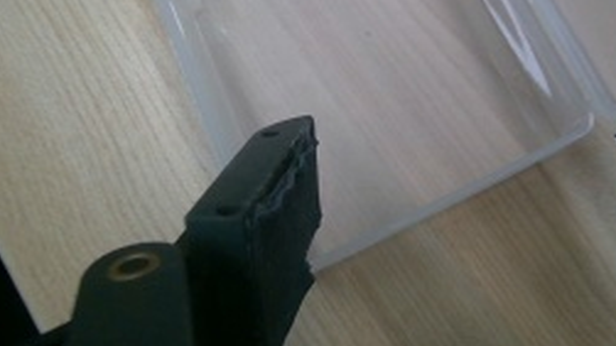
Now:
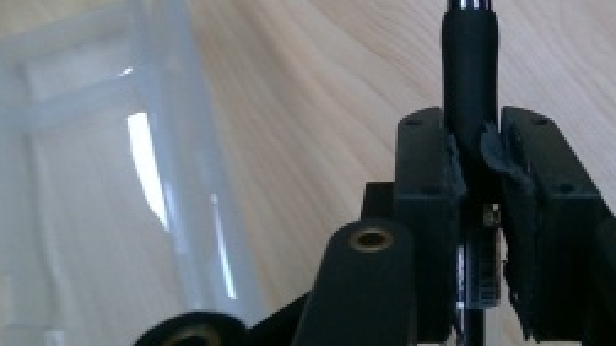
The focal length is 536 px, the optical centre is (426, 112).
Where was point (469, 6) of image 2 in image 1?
moved
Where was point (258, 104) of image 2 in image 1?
out of view
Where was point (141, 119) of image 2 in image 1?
out of view
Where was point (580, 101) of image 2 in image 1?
out of view
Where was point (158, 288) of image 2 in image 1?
out of view
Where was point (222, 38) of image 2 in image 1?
out of view
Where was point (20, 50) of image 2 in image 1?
out of view
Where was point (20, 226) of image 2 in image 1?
out of view
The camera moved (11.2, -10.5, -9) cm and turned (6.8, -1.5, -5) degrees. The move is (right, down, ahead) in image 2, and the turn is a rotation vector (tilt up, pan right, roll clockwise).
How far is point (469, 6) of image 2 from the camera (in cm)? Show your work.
In image 1: it moved, so can't triangulate
Estimated depth ≈ 9.4 cm
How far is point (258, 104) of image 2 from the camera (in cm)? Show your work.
In image 1: out of view, so can't triangulate
Estimated depth ≈ 26.5 cm
